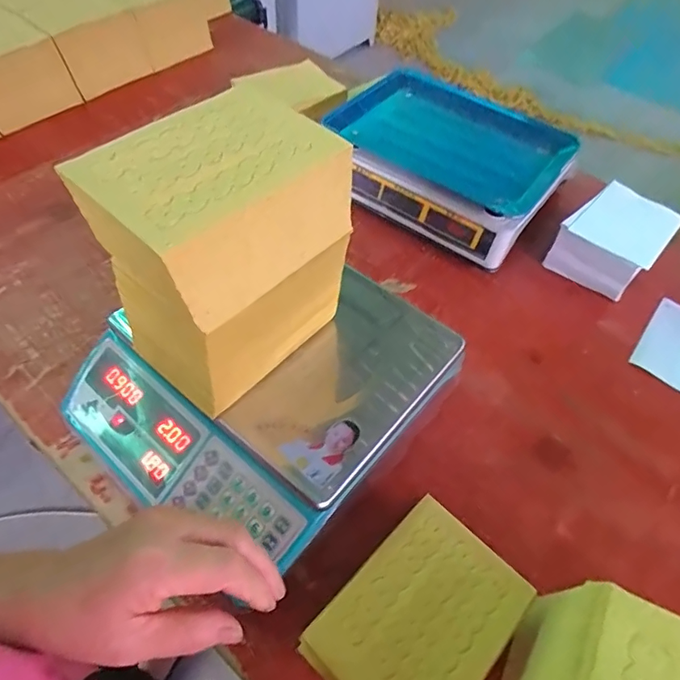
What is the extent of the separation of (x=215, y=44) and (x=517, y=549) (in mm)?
1186

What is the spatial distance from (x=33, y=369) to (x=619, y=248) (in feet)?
2.446

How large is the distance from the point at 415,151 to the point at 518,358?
0.366 metres

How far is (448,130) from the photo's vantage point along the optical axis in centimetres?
74.5

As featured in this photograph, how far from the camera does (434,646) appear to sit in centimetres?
37.4

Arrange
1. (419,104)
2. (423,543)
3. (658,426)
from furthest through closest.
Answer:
(419,104)
(658,426)
(423,543)

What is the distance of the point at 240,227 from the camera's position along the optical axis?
310 mm

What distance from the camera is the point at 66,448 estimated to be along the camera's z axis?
1.666ft

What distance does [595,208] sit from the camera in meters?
0.675

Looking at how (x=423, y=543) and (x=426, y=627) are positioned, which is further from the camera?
(x=423, y=543)

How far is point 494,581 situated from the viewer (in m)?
0.404

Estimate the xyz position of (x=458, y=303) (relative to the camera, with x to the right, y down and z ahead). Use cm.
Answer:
(16.1, -5.0, 65.8)

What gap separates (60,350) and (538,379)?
57.7cm

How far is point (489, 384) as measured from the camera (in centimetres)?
57.0

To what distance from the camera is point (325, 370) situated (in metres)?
0.546

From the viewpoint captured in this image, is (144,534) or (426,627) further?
(426,627)

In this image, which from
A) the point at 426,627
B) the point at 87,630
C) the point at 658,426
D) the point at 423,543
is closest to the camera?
the point at 87,630

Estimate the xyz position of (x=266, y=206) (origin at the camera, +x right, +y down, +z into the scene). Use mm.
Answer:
(-48, -87, 315)

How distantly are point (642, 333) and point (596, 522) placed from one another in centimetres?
29.1

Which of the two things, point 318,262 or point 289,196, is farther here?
point 318,262

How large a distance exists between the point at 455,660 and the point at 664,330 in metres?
0.515

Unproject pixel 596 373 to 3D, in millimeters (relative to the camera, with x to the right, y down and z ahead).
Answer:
(318, 42, 597)

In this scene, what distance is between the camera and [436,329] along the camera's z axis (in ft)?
1.578
